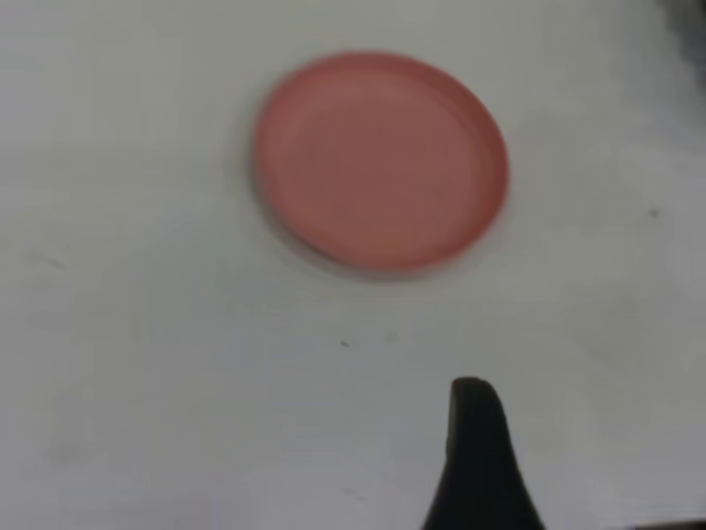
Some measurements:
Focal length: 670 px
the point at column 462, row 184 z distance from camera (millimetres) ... 537
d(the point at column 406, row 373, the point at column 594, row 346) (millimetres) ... 145
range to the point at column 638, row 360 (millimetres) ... 500
